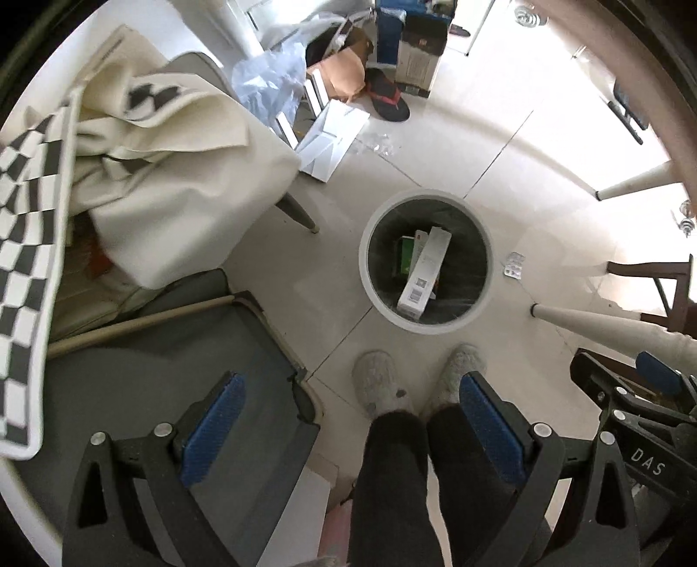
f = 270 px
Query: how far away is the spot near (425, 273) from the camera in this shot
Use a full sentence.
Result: Looking through the camera, the spot near (425, 273) is about 0.477 m away.
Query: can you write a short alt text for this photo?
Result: a fisheye view looking down at a cluttered tiled floor, with a person's feet near an open bin and gripper jaws along the edge.
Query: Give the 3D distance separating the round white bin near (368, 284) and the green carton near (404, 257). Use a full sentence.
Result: The estimated distance from the green carton near (404, 257) to the round white bin near (368, 284) is 0.175 m.
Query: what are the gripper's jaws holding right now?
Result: nothing, the jaws are open and empty.
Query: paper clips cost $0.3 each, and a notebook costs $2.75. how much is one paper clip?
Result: $0.3
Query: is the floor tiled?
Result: yes, it's covered in pale tiles.
